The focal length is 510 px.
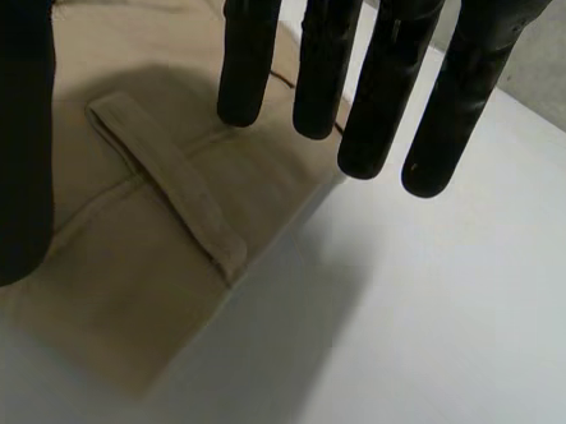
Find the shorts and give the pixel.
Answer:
[136, 259]

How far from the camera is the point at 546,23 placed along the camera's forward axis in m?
0.594

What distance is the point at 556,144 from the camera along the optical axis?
58.3 centimetres

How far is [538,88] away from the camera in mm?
624

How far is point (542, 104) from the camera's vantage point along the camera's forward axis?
0.630 m

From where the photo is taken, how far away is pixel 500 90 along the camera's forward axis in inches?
25.08
